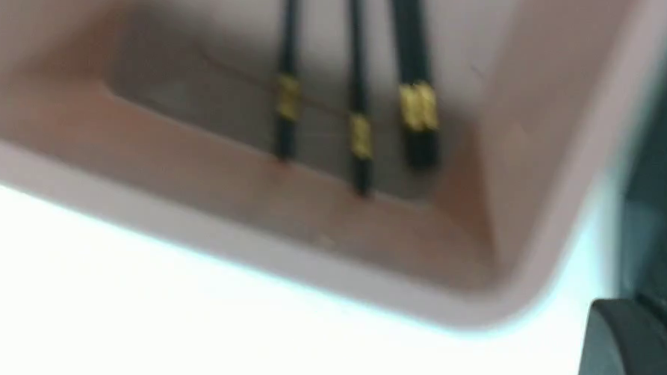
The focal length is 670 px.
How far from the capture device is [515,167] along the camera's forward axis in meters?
0.277

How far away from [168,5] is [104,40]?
0.033 metres

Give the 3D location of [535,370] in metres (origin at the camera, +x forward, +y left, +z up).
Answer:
(0.338, -0.102, -0.092)

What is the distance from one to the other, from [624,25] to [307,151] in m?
0.150

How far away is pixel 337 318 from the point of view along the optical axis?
1.078 ft

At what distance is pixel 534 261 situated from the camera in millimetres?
245

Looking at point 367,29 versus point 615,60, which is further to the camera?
point 367,29

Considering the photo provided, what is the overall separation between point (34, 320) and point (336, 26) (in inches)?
7.66

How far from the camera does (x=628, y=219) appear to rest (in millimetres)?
333

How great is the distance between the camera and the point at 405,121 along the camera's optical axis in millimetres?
324

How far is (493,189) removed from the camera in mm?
290

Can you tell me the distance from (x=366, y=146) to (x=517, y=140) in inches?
2.91

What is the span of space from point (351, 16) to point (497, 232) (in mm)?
125

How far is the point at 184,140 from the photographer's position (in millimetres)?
300

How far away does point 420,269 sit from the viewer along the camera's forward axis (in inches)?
10.12

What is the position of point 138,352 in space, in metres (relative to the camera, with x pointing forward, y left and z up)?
(0.323, 0.091, -0.077)

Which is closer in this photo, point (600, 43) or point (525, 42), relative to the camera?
point (600, 43)

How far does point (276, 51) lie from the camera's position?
318mm

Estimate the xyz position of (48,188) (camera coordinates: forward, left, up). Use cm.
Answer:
(23.1, 9.5, 0.0)

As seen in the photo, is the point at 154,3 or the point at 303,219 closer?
the point at 303,219

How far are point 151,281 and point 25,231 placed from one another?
60mm
